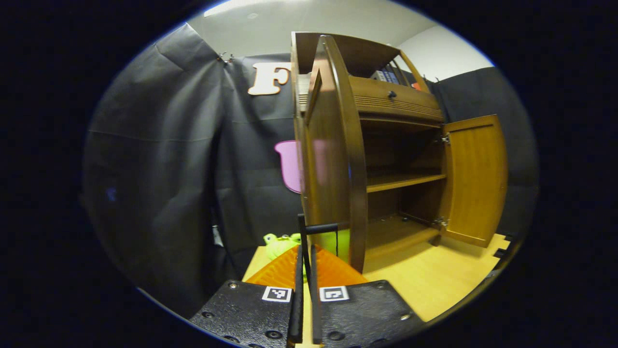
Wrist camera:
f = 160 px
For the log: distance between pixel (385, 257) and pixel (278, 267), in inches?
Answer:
around 22.4 inches
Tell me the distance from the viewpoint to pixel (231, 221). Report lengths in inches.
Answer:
around 23.8 inches
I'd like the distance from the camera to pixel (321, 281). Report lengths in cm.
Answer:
around 7.4 centimetres
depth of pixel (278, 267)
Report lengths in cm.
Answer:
around 9.2 centimetres
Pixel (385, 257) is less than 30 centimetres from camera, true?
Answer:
no
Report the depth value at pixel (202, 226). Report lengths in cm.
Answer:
around 41.4 centimetres
